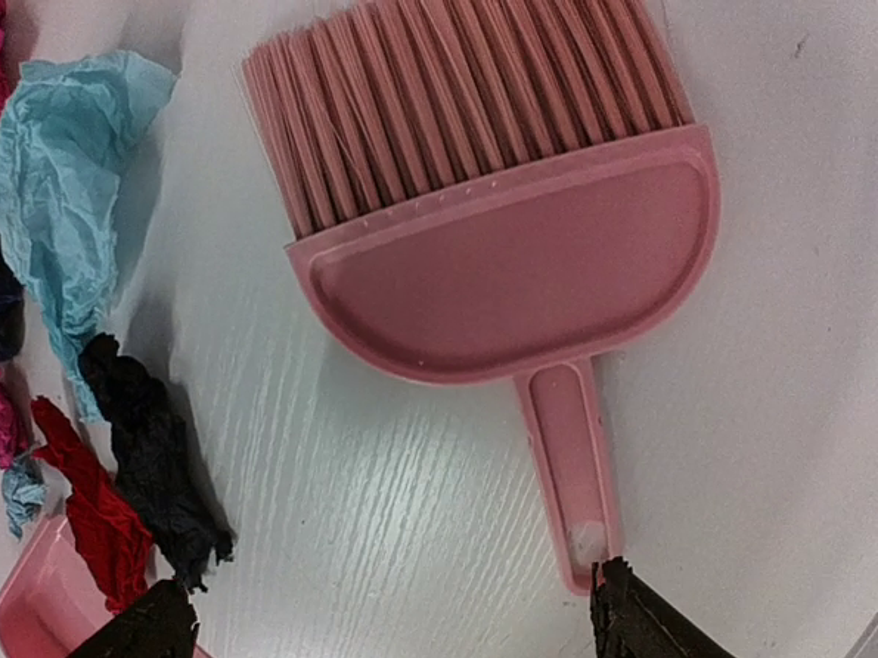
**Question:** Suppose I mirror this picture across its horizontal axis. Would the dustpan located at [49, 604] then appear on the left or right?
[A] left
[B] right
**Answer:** [A]

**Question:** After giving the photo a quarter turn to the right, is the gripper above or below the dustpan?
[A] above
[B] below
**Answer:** [B]

